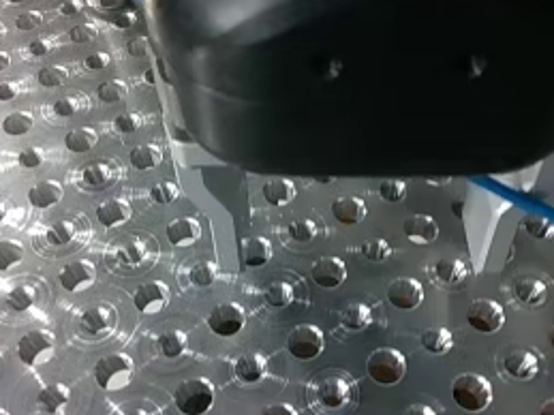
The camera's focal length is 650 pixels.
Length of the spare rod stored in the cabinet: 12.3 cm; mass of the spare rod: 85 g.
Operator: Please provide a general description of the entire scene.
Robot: A black gripper body with two light grey fingers extends over a shiny metal surface. The surface is covered with a regular pattern of round holes, many of which are surrounded by faint circular reflections or marks. A short section of blue material is visible near the finger on the right.
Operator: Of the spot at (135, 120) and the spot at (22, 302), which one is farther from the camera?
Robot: the spot at (135, 120)
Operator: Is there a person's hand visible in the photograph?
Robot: No, there is no person's hand visible in the photograph.
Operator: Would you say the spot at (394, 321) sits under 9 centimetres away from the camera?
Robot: nope
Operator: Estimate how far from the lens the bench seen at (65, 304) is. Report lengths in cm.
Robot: 16.4 centimetres
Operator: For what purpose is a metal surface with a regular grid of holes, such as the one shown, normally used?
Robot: It is normally used for mounting and securing equipment or fixtures in position.
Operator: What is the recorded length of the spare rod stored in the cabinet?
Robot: 12.3 cm.
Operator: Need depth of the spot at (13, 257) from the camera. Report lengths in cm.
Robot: 17.2 centimetres
